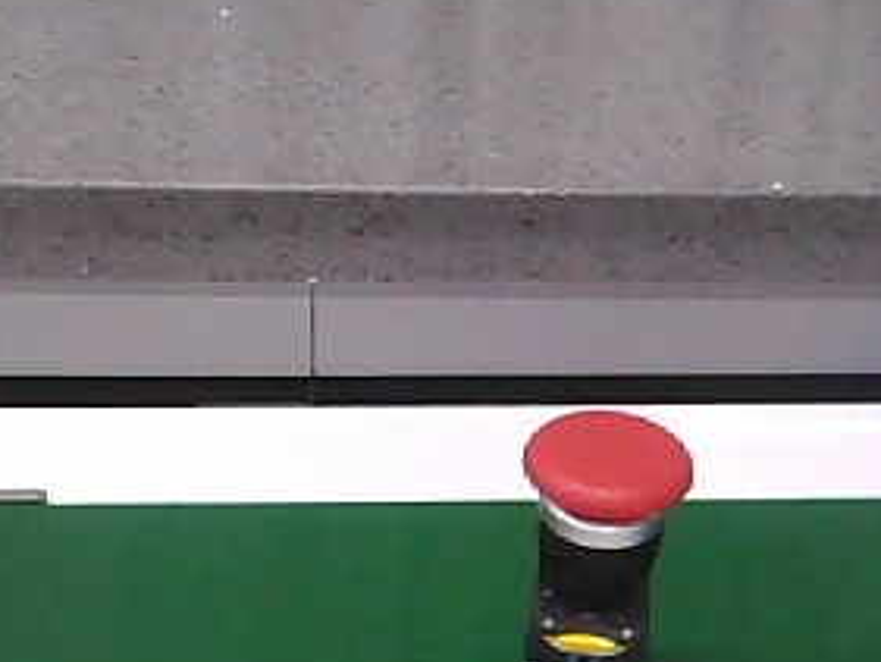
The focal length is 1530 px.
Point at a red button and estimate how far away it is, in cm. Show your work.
Pixel: (606, 465)
Edges: (525, 469), (691, 469)
Size in pixels = 691 - 525 = 166 px
Real size ≈ 3.7 cm
Distance from the camera = focal length × real size / size in pixels = 1530 × 3.7 / 166 = 34.1 cm
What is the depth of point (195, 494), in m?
0.560
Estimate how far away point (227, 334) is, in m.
0.605
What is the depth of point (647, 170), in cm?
58.6
